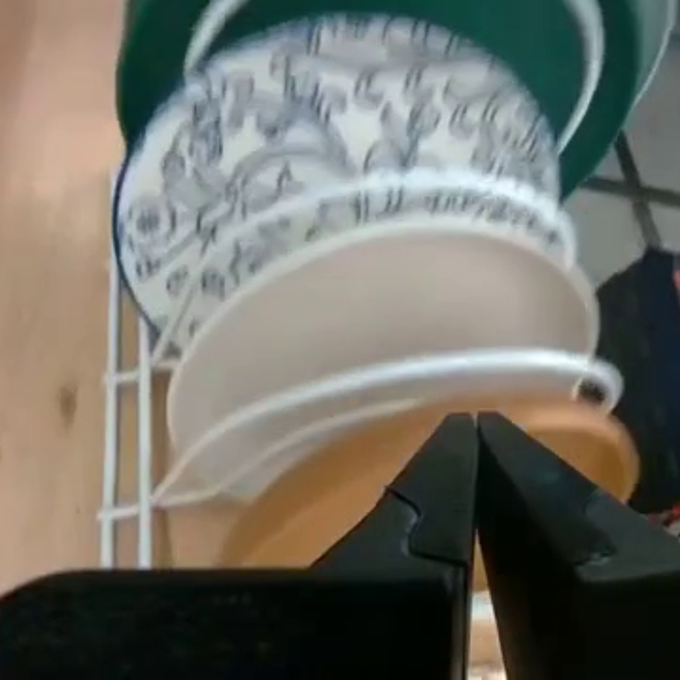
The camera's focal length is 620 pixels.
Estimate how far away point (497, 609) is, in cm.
8.9
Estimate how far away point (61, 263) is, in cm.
34.5
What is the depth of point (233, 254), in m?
0.231
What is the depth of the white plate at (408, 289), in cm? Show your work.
Physical size ~ 15.2 cm
Opposite edges: (182, 361), (567, 268)
Size in the image = sqrt((567 - 182)**2 + (361 - 268)**2) = 396 px
Distance = focal length * physical size / size in the image = 620 * 15.2 / 396 = 23.8 cm
